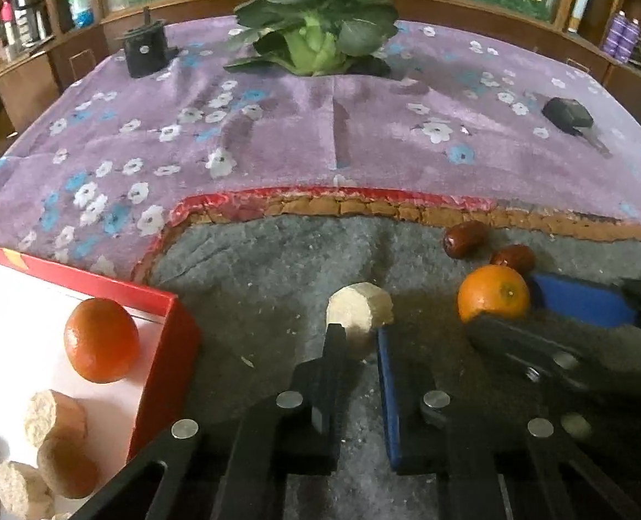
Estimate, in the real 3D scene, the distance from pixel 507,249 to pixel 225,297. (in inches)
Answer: 5.5 in
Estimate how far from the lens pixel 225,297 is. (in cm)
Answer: 15.2 cm
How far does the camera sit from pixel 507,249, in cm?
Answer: 15.2 cm
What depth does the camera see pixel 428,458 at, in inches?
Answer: 2.5 in
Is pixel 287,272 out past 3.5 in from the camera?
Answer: Yes
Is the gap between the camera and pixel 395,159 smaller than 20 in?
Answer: Yes
